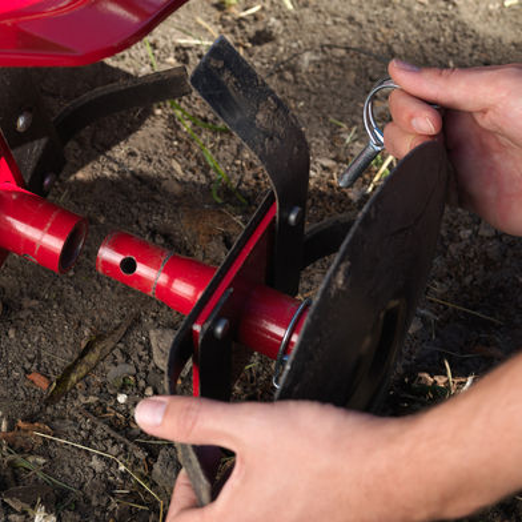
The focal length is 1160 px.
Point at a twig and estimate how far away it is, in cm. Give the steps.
Pixel: (121, 468)
Edge pixels: (33, 432), (163, 514)
Size in pixels = √((163 − 33)² + (514 − 432)²) = 154 px
Real size ≈ 9.0 cm
Depth = focal length × real size / size in pixels = 1160 × 9.0 / 154 = 67.8 cm
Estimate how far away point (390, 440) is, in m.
0.516
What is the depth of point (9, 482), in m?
0.671
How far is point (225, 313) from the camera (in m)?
0.592
